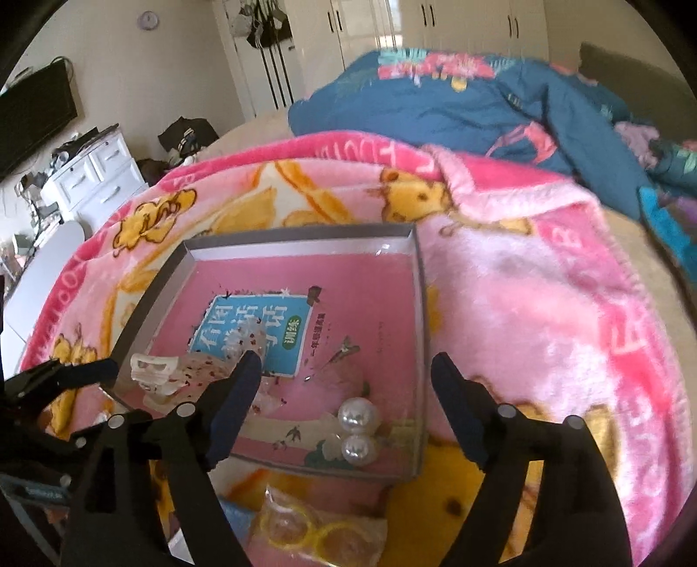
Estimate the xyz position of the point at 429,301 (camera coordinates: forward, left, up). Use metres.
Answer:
(0.235, -0.075, -0.013)

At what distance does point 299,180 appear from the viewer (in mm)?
425

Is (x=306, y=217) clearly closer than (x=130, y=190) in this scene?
Yes

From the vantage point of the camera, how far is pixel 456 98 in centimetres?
33.0

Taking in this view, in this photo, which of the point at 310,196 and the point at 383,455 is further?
the point at 310,196

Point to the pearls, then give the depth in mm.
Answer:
[357, 430], 146 mm

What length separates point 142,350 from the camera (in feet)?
0.786

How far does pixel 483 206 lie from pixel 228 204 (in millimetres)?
418

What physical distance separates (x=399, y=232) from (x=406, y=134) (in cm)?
21.6

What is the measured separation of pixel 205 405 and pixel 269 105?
3479 millimetres

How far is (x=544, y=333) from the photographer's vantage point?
185 mm

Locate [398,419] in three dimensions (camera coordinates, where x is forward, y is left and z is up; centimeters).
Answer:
(17.1, -3.7, -9.4)

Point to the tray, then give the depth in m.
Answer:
(418, 305), 0.212 m

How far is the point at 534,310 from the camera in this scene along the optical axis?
0.195 meters

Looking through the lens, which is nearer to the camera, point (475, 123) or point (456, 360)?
point (456, 360)

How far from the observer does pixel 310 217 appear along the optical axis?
0.360 meters

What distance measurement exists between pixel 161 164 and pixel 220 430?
74.86 inches

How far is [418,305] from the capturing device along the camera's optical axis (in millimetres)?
217

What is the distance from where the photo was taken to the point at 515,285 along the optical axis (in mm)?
210

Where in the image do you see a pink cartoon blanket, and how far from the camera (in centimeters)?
(523, 314), 19.8 centimeters
